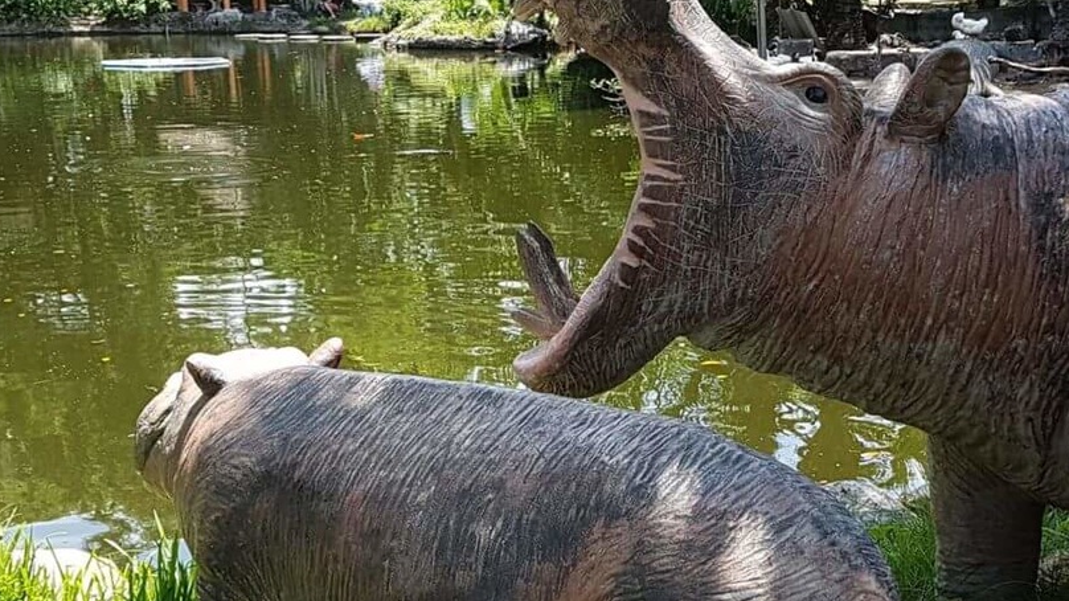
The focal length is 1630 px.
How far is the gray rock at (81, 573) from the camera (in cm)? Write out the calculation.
Endpoints: (31, 556), (119, 581)
Actual size ≈ 29.7 cm
Size in pixels = √((119 - 31)² + (581 - 556)²) = 91 px
Distance from the camera = focal length · actual size / size in pixels = 1630 · 29.7 / 91 = 532.0 cm
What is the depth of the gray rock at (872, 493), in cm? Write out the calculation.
Endpoints: (834, 495), (925, 476)
Actual size ≈ 35.1 cm
Size in pixels = √((925 - 834)² + (495 - 476)²) = 93 px
Distance from the camera = focal length · actual size / size in pixels = 1630 · 35.1 / 93 = 615.2 cm
